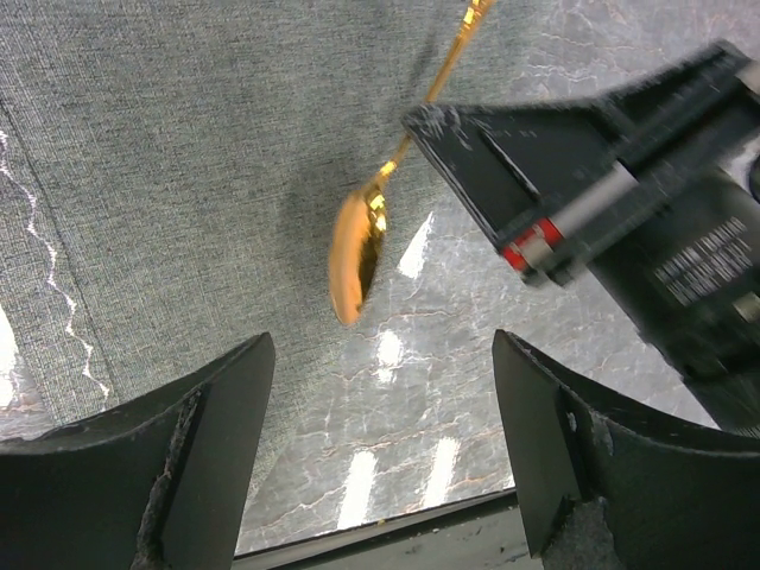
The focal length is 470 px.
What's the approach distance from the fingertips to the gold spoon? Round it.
7 centimeters.

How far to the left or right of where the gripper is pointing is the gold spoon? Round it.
Left 1 centimeter.

